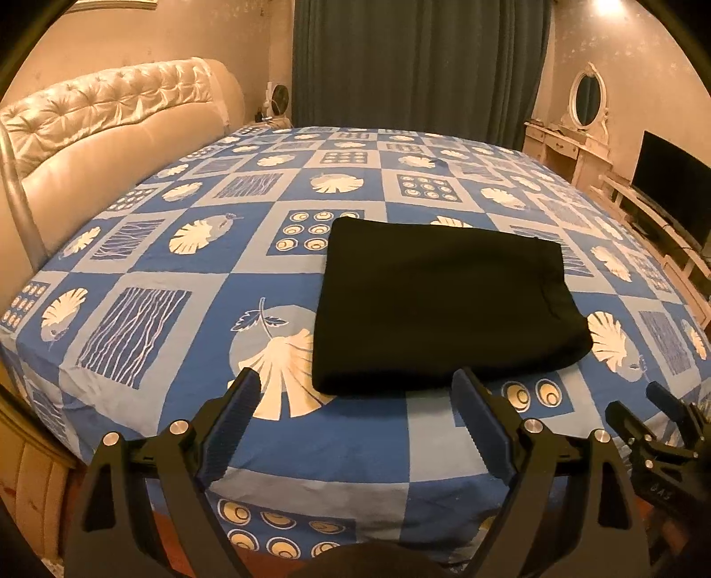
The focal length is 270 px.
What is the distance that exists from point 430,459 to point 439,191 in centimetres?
58.3

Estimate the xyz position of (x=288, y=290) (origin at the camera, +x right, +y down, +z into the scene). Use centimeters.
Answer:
(-8.1, -0.8, 32.3)

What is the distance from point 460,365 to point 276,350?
17.0cm

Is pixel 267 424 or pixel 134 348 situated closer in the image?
pixel 267 424

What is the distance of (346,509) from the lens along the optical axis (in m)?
0.159

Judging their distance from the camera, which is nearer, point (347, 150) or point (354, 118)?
point (347, 150)

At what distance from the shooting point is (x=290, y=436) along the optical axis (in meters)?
0.192

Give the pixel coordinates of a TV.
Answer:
(675,187)

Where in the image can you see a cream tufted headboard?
[111,119]

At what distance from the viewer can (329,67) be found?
82.30 inches

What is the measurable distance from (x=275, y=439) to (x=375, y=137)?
129.9 centimetres

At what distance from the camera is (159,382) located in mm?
213

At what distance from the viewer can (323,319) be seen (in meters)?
0.236

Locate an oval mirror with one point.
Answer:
(586, 102)

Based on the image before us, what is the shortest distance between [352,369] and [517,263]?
0.225 meters

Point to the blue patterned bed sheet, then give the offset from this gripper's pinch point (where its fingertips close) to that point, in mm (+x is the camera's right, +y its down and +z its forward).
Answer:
[177,266], offset (-280, -82, 231)

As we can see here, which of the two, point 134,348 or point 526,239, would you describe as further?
point 526,239

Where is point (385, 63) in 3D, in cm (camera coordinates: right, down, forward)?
(31.1, -240.9, 203.9)

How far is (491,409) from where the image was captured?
77mm

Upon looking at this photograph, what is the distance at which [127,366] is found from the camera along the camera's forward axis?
0.219m

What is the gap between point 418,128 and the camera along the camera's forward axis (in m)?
2.486
